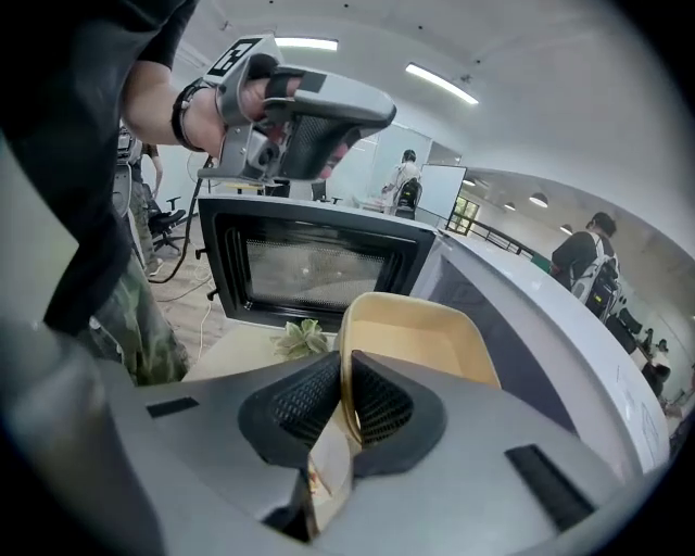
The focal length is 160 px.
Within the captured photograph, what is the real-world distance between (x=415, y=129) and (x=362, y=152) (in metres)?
1.323

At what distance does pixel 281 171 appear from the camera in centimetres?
17.4

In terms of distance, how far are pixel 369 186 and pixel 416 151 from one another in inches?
52.77

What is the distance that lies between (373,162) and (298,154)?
3757 mm

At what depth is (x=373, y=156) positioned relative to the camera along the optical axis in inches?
120.28

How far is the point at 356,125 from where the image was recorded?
0.411 ft

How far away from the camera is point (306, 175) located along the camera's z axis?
0.174m

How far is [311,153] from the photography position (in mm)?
159

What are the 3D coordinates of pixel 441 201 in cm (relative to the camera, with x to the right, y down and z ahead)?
(169.1, -131.5, 260.6)

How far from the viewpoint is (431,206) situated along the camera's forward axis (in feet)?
9.414

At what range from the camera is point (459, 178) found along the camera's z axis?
213.6cm

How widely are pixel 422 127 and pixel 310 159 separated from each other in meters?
4.351

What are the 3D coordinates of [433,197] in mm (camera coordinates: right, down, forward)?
(1652, -1483, 2793)

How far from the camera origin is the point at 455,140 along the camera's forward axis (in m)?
2.816
